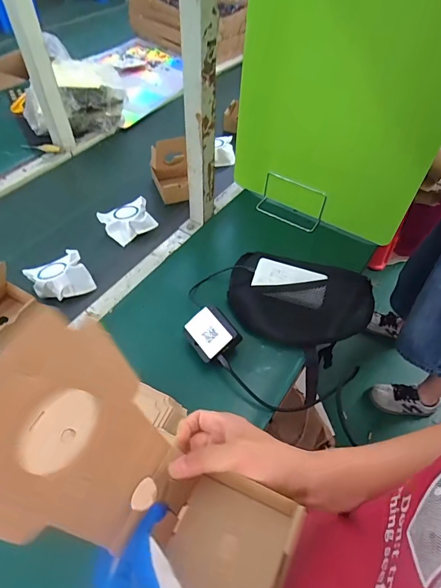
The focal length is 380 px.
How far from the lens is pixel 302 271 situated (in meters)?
0.719

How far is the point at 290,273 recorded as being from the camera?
2.344 feet

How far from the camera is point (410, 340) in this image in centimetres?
112.0

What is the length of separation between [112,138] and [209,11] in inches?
25.02

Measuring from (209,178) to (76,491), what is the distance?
25.17 inches

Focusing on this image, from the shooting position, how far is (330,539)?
32.7cm

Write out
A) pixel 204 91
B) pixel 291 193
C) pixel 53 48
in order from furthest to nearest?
pixel 53 48 > pixel 291 193 > pixel 204 91

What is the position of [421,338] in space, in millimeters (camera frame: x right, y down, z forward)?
(601, 132, 1091)

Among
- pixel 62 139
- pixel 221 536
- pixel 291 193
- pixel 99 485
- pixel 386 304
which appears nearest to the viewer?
pixel 99 485

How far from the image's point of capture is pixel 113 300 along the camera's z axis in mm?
723

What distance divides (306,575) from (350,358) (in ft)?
4.268

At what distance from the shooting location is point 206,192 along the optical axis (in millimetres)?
795

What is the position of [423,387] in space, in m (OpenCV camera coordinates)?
(0.719, 0.330, 1.292)

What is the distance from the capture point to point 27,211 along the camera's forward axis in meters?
0.981

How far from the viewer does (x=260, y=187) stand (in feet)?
2.900

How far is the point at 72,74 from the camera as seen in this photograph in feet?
3.493

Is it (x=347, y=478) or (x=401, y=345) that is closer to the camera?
(x=347, y=478)

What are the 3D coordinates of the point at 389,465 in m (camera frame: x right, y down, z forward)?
(0.150, 0.151, 0.324)

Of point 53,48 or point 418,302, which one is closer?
point 418,302

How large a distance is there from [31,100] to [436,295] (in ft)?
3.982

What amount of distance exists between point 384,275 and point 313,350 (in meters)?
1.216

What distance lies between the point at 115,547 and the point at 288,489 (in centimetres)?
14.8

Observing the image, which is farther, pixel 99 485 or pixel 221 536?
pixel 221 536
